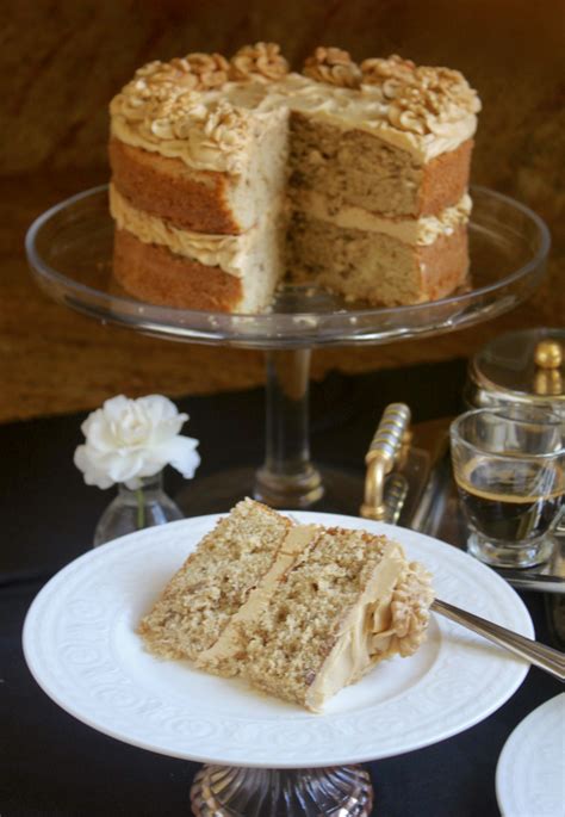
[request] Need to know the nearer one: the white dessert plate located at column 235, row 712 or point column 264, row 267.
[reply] white dessert plate located at column 235, row 712
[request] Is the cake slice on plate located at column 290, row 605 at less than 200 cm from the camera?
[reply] yes
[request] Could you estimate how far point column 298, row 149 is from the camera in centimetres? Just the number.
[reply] 103.5
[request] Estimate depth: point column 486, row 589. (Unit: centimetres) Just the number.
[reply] 81.8
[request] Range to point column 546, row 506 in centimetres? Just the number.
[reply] 89.2
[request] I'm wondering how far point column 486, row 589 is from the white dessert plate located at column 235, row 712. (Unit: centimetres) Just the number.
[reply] 12.8
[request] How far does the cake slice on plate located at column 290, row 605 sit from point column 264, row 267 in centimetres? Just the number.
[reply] 27.0
